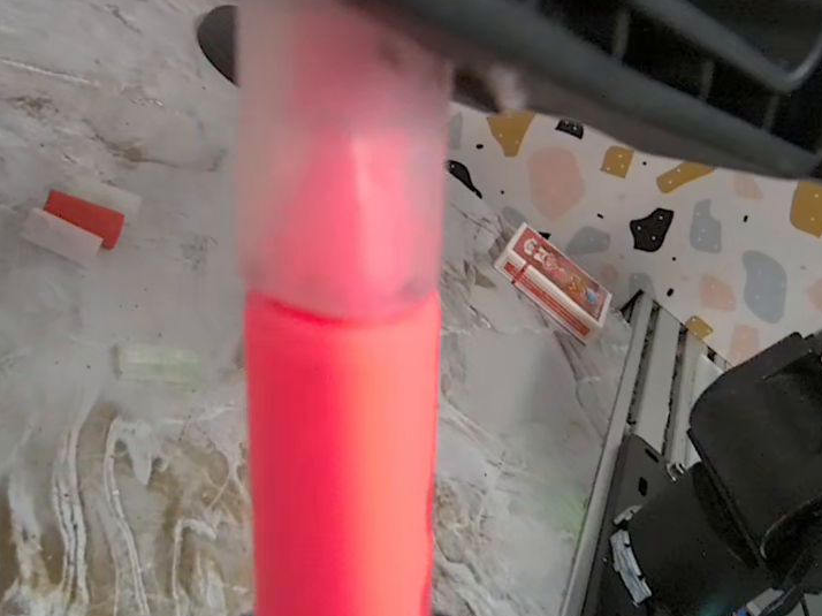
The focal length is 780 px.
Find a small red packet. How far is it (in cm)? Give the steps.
Pixel: (547, 274)
Endpoints: (507, 243), (602, 324)
Apparent size = √((602 - 507)² + (324 - 243)²) = 125 px
Physical size ≈ 9.2 cm
Depth = focal length × physical size / apparent size = 780 × 9.2 / 125 = 57.4 cm
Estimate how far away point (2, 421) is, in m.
0.30
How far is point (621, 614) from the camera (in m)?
0.39
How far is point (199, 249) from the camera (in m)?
0.43
